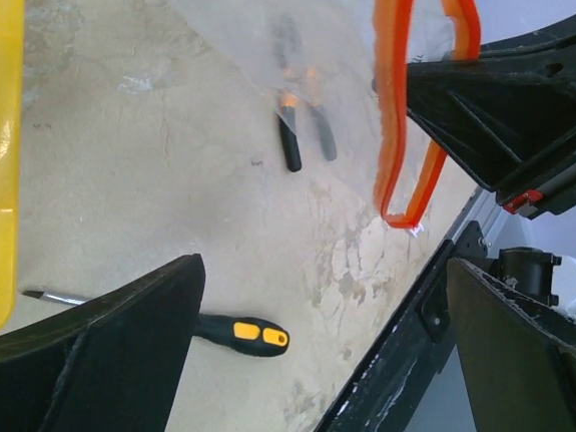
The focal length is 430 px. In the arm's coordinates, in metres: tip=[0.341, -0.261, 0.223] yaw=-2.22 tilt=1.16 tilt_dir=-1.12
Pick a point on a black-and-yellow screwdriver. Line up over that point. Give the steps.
Black-and-yellow screwdriver: pixel (252, 336)
Where the gripper would land: (110, 251)
Offset right in the image ≈ 0.104 m
Offset up in the image ≈ -0.068 m
Image right, in the arm's axes = (cos(yaw), sin(yaw)) = (cos(-2.22), sin(-2.22)) = (-0.605, -0.797)
Image up, in the arm's axes = (-sin(yaw), cos(yaw)) = (0.797, -0.605)
Move = offset right × image right + offset up × image up = 0.104 × (-0.605, -0.797) + (-0.068) × (0.797, -0.605) = (-0.117, -0.042) m
Target = tip + move = (0.341, -0.261) + (-0.117, -0.042) = (0.224, -0.303) m
Length of the move = √((-0.117)² + (-0.042)²) = 0.124 m
Already lined up (within 0.02 m)? 0.124 ≥ 0.02, so no
